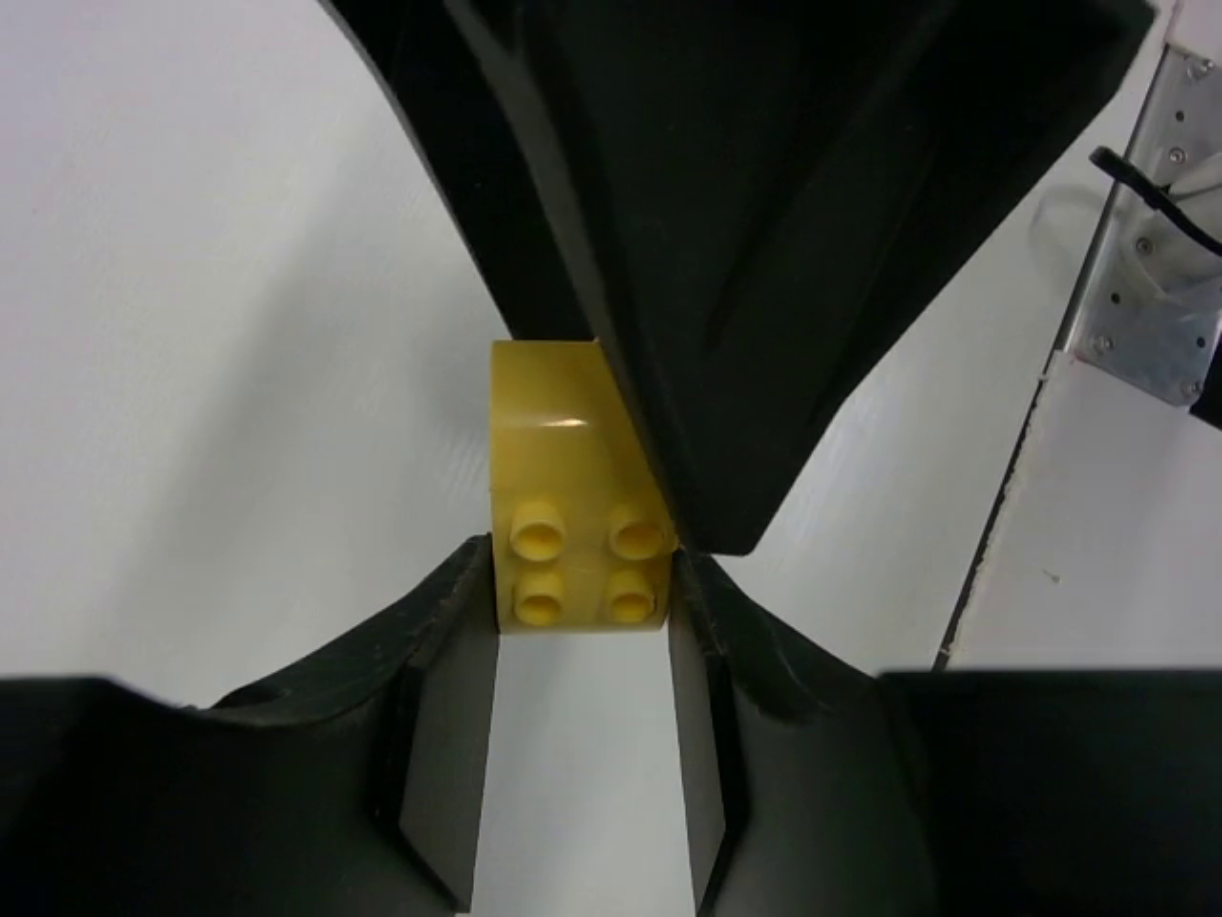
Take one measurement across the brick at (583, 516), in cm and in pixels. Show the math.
True size: about 5.2 cm
Opposite edges: (579, 342), (586, 631)
Size in pixels = sqrt((586 - 579)^2 + (631 - 342)^2) = 289 px
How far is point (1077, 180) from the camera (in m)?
0.431
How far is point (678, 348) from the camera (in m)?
0.086
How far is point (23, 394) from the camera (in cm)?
33.8
